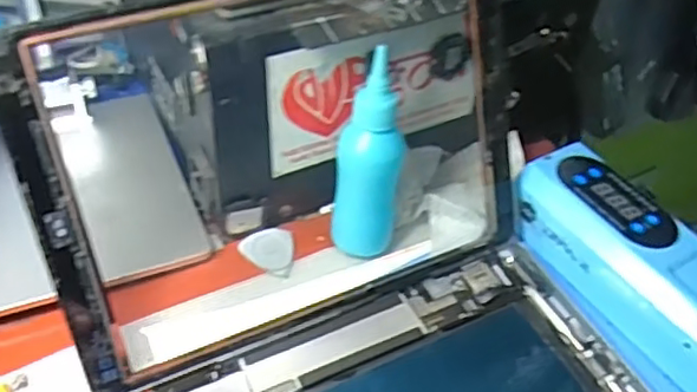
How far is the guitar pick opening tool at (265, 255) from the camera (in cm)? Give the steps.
Edge pixels: (237, 249), (294, 249)
Actual span parallel to the image plane ≈ 3.2 cm
Span in the image = 294 − 237 = 57 px
Focal length ≈ 710 px
Distance = focal length × actual span / span in the image = 710 × 3.2 / 57 = 39.9 cm
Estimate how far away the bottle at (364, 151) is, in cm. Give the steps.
Edge pixels: (378, 44), (363, 258)
Actual span parallel to the image plane ≈ 11.2 cm
Span in the image = √((378 − 363)² + (258 − 44)²) = 215 px
Distance = focal length × actual span / span in the image = 710 × 11.2 / 215 = 37.0 cm
